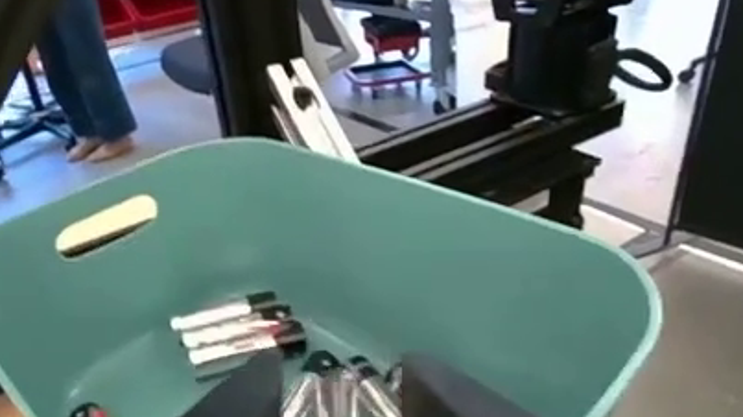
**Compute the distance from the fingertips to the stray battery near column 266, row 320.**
15.4cm

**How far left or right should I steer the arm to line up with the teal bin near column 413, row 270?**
3.7cm right

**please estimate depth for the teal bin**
22.7cm

